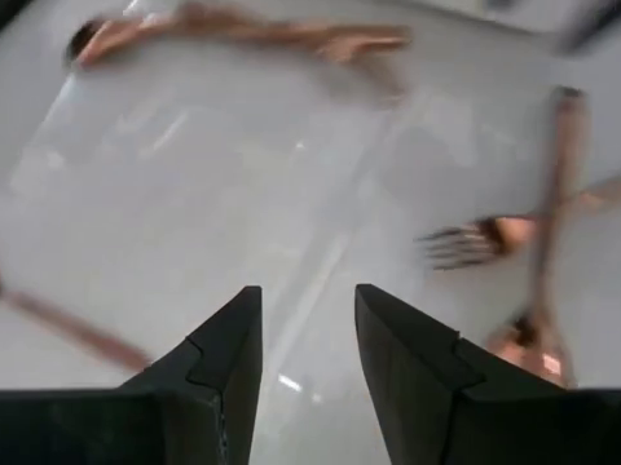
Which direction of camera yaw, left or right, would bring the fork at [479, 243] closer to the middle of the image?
Right.
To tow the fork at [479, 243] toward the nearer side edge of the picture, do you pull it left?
No.
